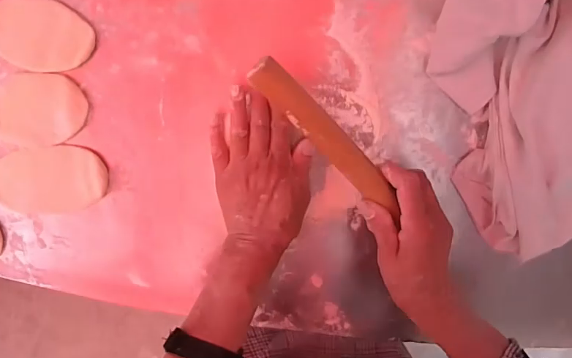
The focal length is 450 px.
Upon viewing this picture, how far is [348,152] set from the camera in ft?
1.204

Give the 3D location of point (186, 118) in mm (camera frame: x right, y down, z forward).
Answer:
(-100, -62, 447)

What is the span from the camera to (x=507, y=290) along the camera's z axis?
18.56 inches

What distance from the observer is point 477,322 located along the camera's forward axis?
35.9 cm

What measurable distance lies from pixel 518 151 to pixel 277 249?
0.257 m

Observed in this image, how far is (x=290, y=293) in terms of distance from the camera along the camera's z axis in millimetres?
481

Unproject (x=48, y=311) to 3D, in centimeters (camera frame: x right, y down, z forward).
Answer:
(-86.8, 49.0, 143.8)

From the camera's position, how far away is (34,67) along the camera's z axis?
1.398ft

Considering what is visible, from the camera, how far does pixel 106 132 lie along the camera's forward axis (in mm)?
444

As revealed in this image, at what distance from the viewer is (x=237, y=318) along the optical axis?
37.1 cm

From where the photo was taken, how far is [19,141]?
44.4 cm

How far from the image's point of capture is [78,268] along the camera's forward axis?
0.481m

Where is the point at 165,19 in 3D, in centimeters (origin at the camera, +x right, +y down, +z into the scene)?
(-11.8, -16.2, 42.3)
